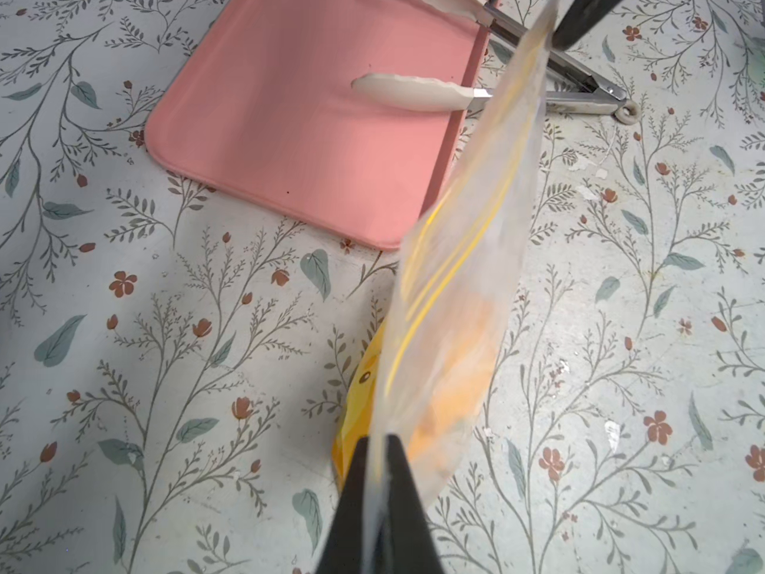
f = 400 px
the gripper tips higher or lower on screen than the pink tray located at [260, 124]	lower
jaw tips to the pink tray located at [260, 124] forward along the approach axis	0.245m
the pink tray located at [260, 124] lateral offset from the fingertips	0.089m to the left
